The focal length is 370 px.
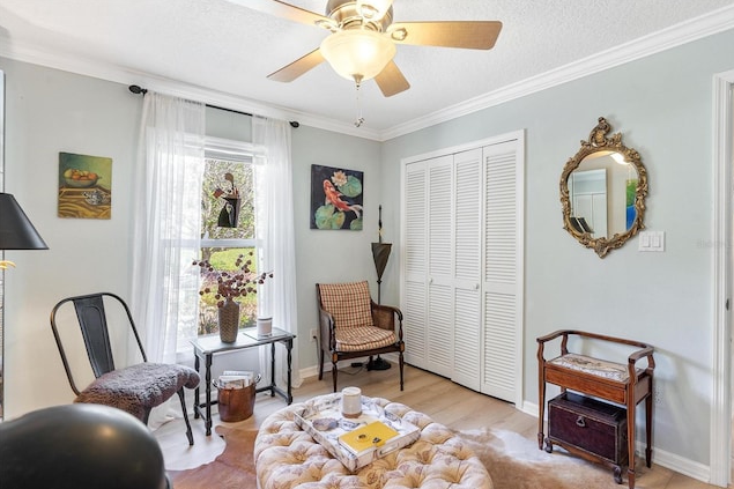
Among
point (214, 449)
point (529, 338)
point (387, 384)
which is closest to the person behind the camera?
point (214, 449)

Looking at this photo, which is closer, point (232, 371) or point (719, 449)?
point (719, 449)

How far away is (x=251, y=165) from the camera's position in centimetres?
325

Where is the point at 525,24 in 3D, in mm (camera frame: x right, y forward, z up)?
(867, 2034, 1202)

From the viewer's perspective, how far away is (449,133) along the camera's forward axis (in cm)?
341

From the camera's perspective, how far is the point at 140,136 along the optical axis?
264 cm

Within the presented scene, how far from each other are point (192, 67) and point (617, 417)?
3.41 metres

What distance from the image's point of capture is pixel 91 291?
2.52m

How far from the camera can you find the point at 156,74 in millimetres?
2675

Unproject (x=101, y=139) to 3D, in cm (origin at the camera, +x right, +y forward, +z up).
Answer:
(-181, 254, 72)

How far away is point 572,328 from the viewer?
2.57 m

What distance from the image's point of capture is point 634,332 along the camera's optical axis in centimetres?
228

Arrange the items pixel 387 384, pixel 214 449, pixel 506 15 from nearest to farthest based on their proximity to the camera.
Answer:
1. pixel 506 15
2. pixel 214 449
3. pixel 387 384

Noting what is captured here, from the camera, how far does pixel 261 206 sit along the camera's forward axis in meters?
3.24

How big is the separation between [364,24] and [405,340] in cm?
311

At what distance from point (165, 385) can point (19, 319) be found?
3.43 feet

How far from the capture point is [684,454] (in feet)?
6.81

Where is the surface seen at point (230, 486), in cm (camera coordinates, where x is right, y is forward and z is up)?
(-72, 197, -127)

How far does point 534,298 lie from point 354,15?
7.46 feet

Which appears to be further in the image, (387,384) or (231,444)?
(387,384)

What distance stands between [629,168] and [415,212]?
1870 millimetres

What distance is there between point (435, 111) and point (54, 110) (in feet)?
9.39

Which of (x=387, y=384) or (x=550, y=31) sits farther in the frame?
(x=387, y=384)
